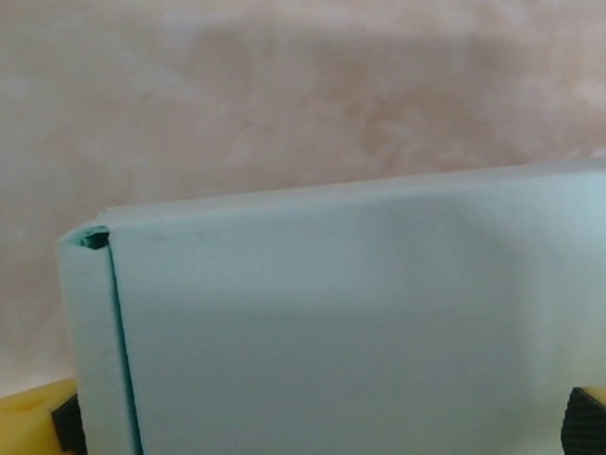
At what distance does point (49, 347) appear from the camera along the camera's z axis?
0.143 m

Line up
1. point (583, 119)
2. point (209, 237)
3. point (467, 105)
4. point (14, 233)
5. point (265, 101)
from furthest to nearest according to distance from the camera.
point (583, 119) > point (467, 105) > point (265, 101) > point (14, 233) > point (209, 237)

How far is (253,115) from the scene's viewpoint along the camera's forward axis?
0.170 metres

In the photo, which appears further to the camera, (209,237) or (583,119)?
(583,119)

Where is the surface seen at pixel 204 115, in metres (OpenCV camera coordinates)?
(-0.031, -0.036, 0.164)

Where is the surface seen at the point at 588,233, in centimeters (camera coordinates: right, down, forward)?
(5.5, 0.1, 9.4)

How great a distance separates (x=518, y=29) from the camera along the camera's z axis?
21.8 centimetres

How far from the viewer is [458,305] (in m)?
0.088

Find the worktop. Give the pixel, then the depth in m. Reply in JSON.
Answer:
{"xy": [318, 39], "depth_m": 0.181}

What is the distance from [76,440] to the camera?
8.4cm

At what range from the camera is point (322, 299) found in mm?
81

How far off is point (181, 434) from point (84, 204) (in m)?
0.092

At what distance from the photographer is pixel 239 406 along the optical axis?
3.13 inches

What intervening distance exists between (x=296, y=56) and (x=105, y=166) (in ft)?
0.242

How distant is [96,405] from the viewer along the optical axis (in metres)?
0.075

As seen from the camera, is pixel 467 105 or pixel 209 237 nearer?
pixel 209 237

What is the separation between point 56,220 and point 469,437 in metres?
0.120

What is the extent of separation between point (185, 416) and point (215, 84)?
0.116m
